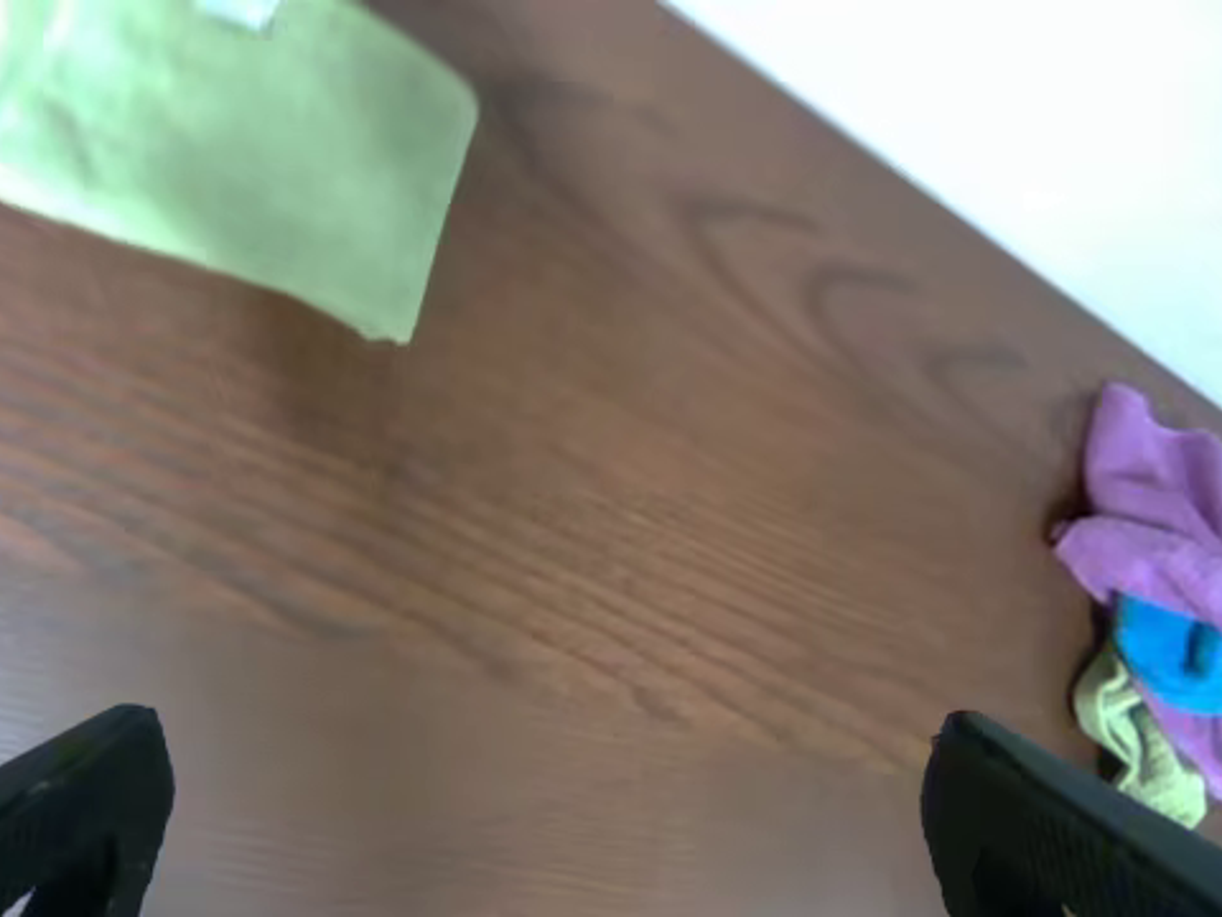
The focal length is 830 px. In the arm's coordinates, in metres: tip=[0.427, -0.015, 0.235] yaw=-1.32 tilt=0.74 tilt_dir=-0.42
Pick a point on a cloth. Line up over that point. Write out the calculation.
Cloth: at (245, 149)
Spot straight below the gripper: (212, 606)
Gap right in the image: about -0.003 m
Gap up in the image: about 0.159 m
Image right, in the arm's axes = (cos(yaw), sin(yaw)) = (cos(-1.32), sin(-1.32)) = (0.248, -0.969)
Image up, in the arm's axes = (-sin(yaw), cos(yaw)) = (0.969, 0.248)
Move = gap right * image right + gap up * image up = -0.003 * (0.248, -0.969) + 0.159 * (0.969, 0.248) = (0.153, 0.042) m
Target = tip + move = (0.427, -0.015) + (0.153, 0.042) = (0.580, 0.027) m
Length of the move = sqrt(0.153^2 + 0.042^2) = 0.159 m
Lined up before moving (within 0.02 m)? 0.159 >= 0.02, so no
